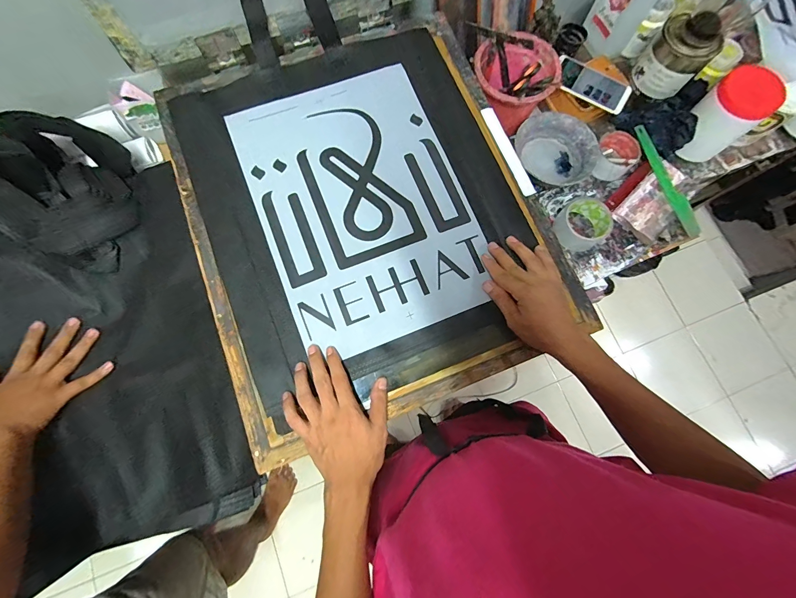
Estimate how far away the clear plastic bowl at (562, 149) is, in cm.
68.4
